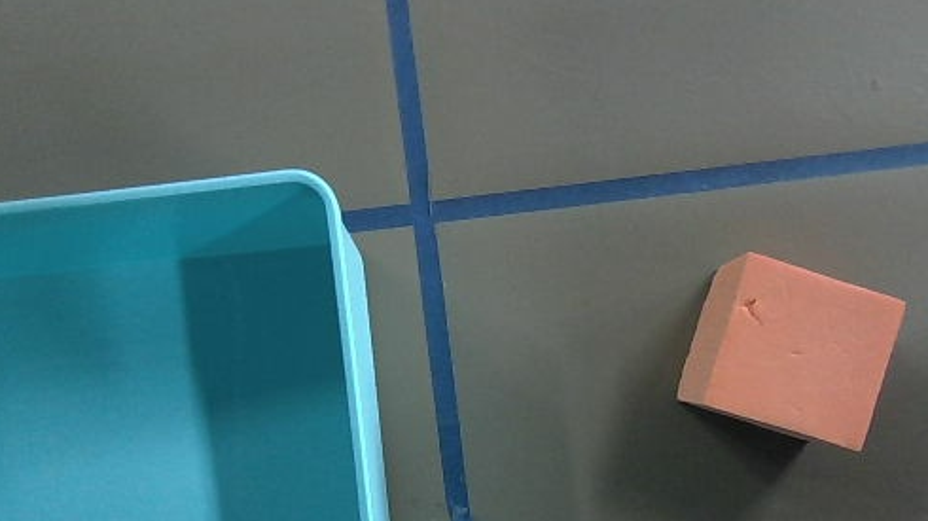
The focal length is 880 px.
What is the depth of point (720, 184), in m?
0.391
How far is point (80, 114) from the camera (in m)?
0.390
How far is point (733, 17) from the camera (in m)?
0.391
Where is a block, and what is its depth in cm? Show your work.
Location: (792, 347)
Endpoints: (700, 321), (883, 377)
Size in pixels = √((883 − 700)² + (377 − 321)²) = 191 px
Real size ≈ 7.5 cm
Depth = focal length × real size / size in pixels = 880 × 7.5 / 191 = 34.6 cm
